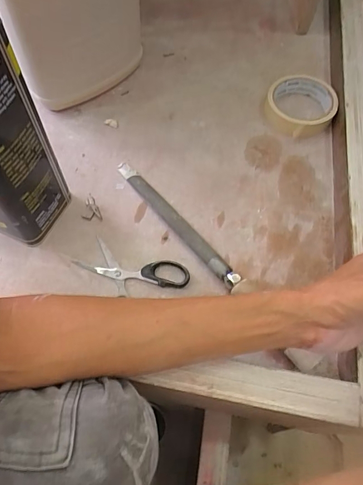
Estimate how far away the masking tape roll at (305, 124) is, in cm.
51.2
